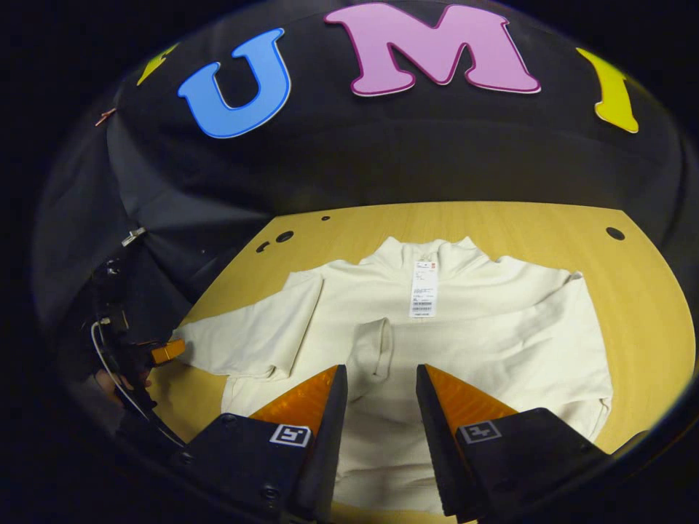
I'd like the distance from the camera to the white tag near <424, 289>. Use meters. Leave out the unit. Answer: 0.333
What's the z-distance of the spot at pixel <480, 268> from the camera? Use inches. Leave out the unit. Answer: 12.6
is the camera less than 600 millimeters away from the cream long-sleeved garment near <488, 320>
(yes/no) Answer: Yes
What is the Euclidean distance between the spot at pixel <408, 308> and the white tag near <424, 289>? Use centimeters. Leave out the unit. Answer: 4.3
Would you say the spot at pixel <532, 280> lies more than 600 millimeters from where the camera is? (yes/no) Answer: No
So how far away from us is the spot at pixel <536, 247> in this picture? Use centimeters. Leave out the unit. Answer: 33.8
